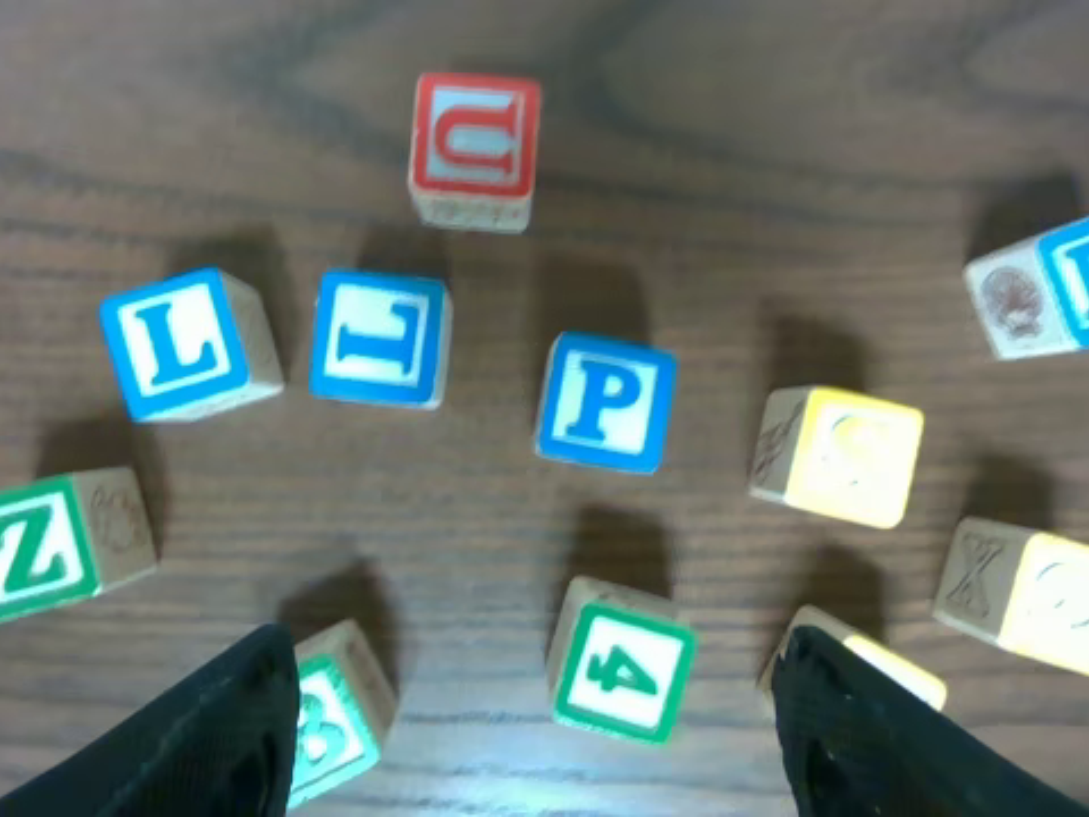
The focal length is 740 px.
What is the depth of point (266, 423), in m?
0.206
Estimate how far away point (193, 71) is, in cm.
20.8
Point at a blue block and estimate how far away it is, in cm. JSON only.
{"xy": [609, 375], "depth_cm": 18.0}
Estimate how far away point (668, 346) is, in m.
0.211
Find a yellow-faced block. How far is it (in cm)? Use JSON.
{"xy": [836, 452], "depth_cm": 18.2}
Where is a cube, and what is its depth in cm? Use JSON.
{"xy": [55, 541], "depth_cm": 17.4}
